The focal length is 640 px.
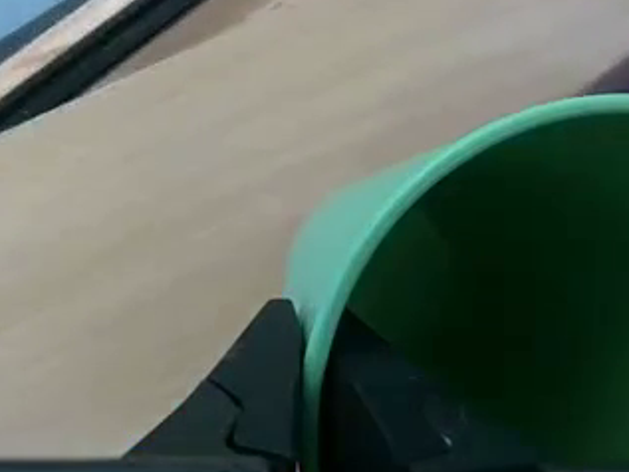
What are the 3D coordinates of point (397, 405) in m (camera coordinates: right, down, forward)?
(0.009, 0.018, 0.071)

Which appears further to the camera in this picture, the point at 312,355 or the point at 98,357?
the point at 98,357

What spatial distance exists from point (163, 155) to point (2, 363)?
0.310 ft

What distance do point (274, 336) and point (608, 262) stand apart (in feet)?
0.257

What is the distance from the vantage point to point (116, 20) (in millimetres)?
377

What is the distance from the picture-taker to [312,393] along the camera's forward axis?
8.2 cm

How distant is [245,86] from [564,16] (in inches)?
5.70

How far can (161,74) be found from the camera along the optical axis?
0.794ft

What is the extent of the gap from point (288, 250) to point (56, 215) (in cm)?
8.7

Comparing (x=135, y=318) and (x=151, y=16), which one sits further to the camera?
(x=151, y=16)

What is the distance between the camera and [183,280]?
0.235m

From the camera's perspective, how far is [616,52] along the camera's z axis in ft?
0.943

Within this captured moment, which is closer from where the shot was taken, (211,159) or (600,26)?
(211,159)

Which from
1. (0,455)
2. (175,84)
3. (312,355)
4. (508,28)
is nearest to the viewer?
(312,355)

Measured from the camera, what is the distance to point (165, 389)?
0.229 metres

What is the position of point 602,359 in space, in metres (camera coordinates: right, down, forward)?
(0.058, 0.025, 0.138)

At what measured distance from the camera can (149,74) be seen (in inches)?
9.49

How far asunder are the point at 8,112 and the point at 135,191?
0.589 feet

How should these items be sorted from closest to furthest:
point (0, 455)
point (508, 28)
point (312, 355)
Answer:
point (312, 355)
point (0, 455)
point (508, 28)

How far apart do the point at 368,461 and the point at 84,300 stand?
0.179 meters

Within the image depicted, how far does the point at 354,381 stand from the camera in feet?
0.253

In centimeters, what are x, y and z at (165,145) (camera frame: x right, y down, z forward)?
(-5.7, -3.4, 24.0)

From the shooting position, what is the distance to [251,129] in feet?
0.814
